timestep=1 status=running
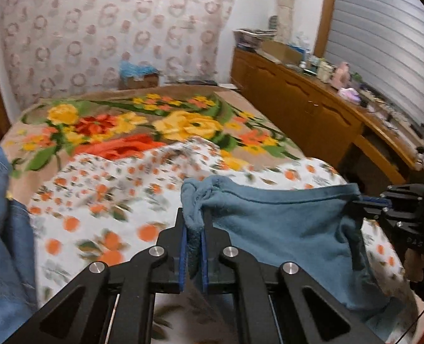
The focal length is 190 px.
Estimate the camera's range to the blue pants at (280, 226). The camera is separated from the blue pants at (280, 226) by 0.138 meters.
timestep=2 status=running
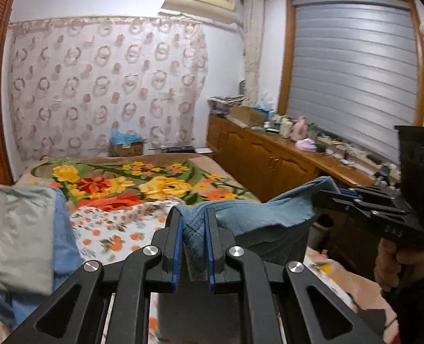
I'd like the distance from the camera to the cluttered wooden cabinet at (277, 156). The cluttered wooden cabinet at (277, 156) appears at a camera distance of 1.512 meters.
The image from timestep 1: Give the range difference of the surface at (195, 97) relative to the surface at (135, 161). The distance from the camera to the surface at (195, 97) exceeds that to the surface at (135, 161) by 0.585 meters.
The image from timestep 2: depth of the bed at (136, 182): Relative to the camera, the bed at (136, 182) sits at a depth of 1.090 meters.
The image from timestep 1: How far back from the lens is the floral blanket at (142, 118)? The picture puts the floral blanket at (142, 118) at a depth of 0.828 meters.
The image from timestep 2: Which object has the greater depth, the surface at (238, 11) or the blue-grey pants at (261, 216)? As for the surface at (238, 11) and the blue-grey pants at (261, 216), the farther away is the surface at (238, 11).
